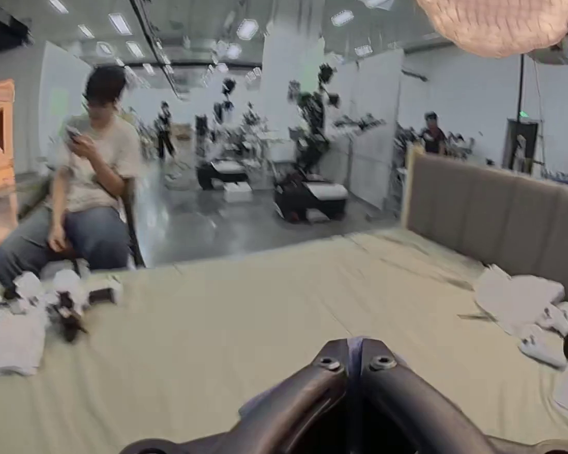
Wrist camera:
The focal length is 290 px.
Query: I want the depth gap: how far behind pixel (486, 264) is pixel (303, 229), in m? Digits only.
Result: 1.80
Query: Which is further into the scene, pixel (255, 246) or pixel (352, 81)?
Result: pixel (352, 81)
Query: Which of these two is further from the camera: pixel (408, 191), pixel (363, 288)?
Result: pixel (408, 191)
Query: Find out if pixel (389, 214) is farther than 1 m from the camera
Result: yes
